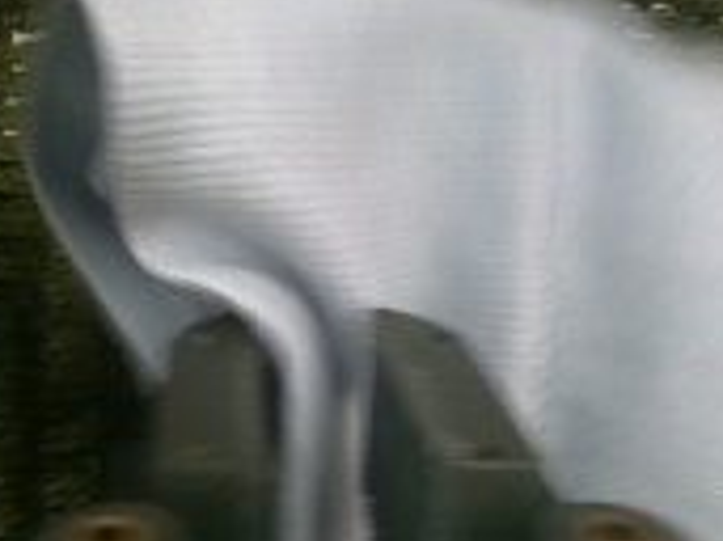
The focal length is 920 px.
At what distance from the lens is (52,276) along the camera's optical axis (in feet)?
0.668

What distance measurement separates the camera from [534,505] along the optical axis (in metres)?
0.076

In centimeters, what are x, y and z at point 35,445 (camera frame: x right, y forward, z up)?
(-6.8, 18.4, -3.7)

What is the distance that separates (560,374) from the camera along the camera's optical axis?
0.420 feet

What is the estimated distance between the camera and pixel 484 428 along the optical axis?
3.18 inches

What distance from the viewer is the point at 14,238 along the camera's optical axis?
0.206 meters

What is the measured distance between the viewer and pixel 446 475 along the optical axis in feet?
0.245

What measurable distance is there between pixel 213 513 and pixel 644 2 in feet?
0.793

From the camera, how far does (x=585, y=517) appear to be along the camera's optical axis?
7.4 cm

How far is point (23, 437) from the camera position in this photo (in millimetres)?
184

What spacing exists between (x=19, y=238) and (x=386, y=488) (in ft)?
0.482

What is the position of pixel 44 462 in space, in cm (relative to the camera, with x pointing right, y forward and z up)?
(-6.6, 18.3, -4.0)

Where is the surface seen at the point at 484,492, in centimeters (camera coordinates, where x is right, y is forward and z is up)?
(1.0, 7.5, -1.8)

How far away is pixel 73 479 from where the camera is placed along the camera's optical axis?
0.184 m
